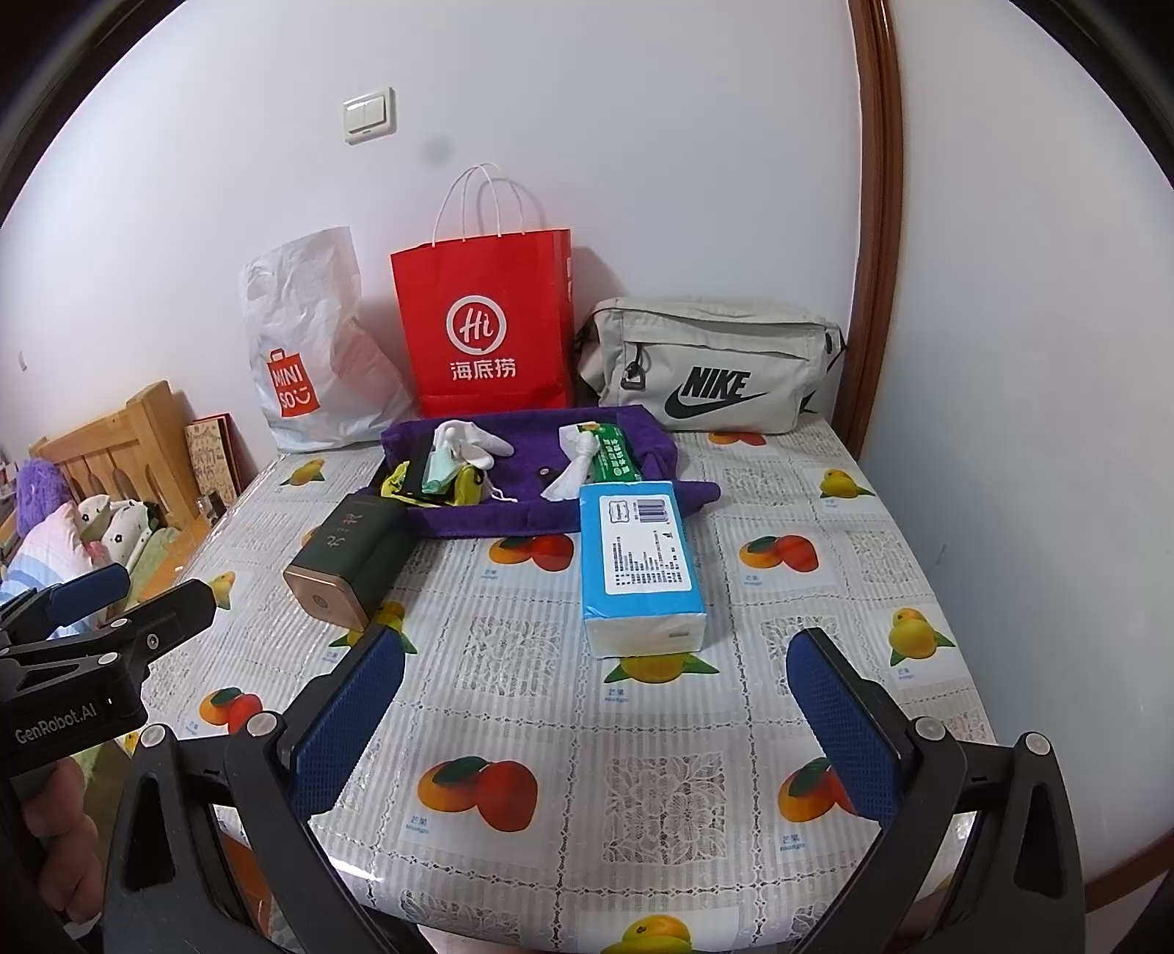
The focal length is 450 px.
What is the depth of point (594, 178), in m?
0.545
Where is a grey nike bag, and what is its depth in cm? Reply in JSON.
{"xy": [706, 365], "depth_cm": 56.7}
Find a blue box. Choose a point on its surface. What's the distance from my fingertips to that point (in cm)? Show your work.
Where the fingertips would meet: pixel (600, 624), depth ≈ 12.9 cm
Blue box: pixel (642, 594), depth ≈ 32.0 cm
Forward = object depth - fingertip depth = 32.0 - 12.9 = 19.1 cm
Right of the fingertips ≈ 3.2 cm
Down from the fingertips ≈ 3.2 cm
Total distance = sqrt(forward^2 + right^2 + down^2) = sqrt(19.1^2 + 3.2^2 + 3.2^2) = 19.6 cm
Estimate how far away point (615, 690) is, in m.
0.316
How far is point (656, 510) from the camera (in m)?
0.393
